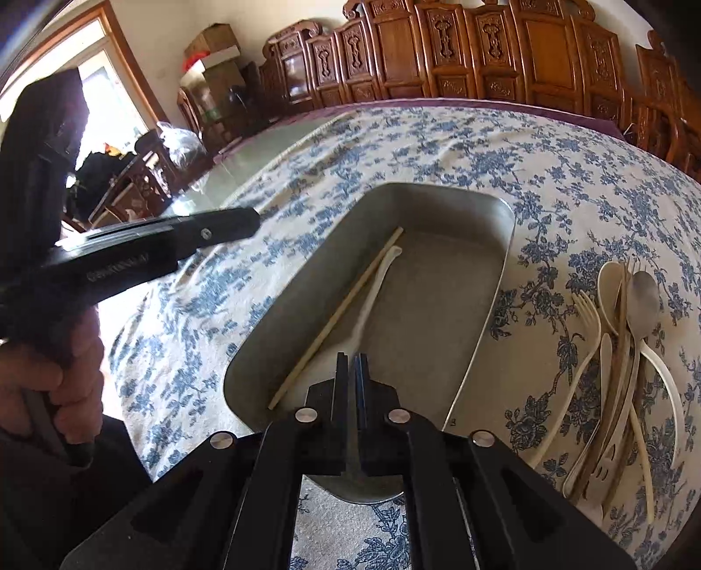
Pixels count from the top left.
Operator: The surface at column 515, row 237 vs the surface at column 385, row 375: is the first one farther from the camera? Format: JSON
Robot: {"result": true}
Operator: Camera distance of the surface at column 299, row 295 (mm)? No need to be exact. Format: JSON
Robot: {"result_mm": 183}
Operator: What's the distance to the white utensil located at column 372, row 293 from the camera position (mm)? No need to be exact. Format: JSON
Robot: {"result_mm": 211}
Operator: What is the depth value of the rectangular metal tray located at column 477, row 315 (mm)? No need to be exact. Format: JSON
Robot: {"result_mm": 177}
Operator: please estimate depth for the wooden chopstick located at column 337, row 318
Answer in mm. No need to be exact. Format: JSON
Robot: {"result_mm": 206}
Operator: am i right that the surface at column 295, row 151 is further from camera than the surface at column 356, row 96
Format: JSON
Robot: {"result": false}
